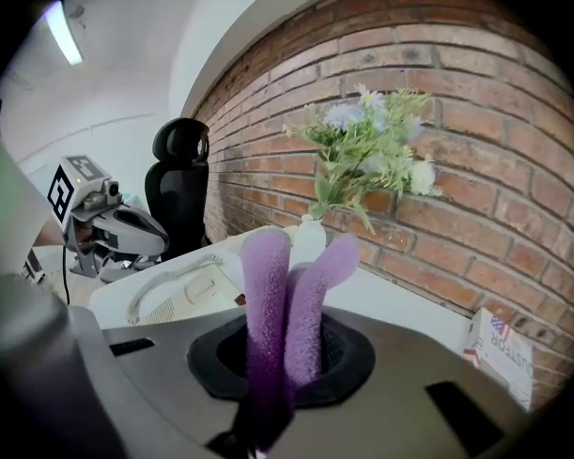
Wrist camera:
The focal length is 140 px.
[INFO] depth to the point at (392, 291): 24.0 centimeters
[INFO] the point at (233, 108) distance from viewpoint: 49.6 centimeters
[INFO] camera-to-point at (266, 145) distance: 42.4 centimeters
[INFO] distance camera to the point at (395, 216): 23.3 centimeters
